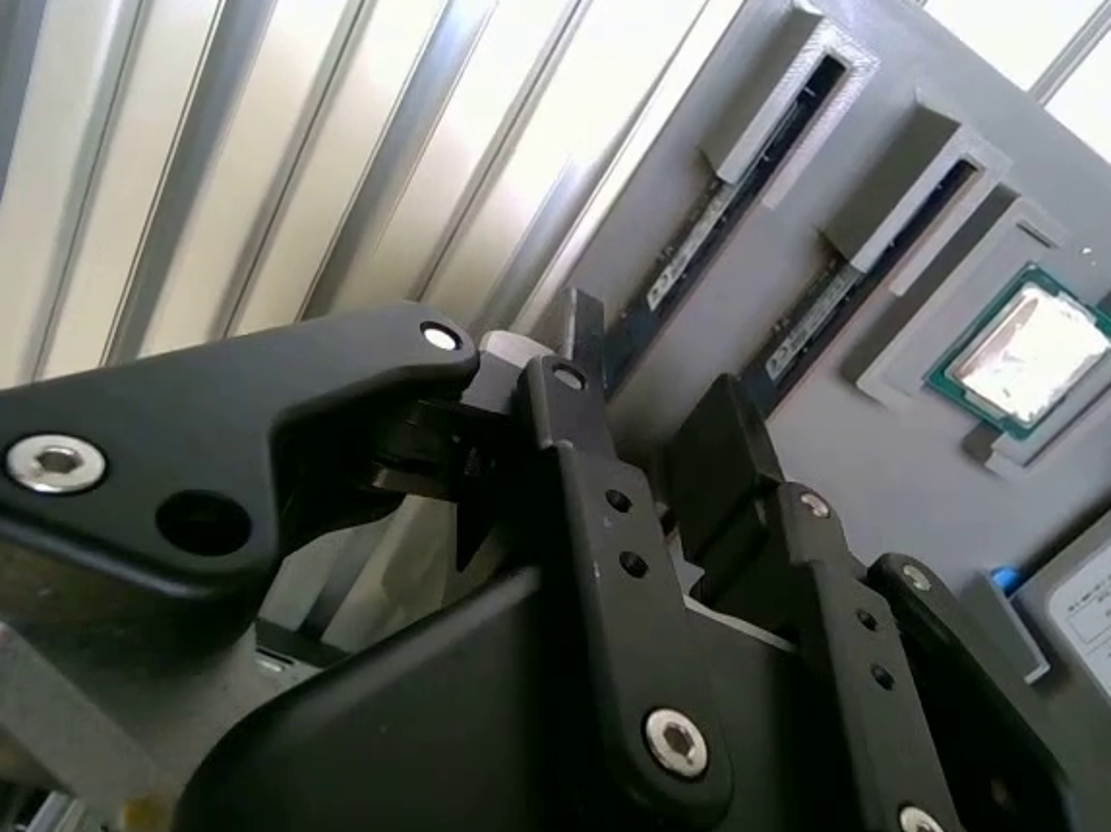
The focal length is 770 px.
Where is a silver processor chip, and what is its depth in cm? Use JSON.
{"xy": [1042, 343], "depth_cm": 18.9}
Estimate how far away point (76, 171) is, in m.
0.180
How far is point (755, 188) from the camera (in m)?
0.157
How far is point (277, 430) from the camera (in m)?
0.075
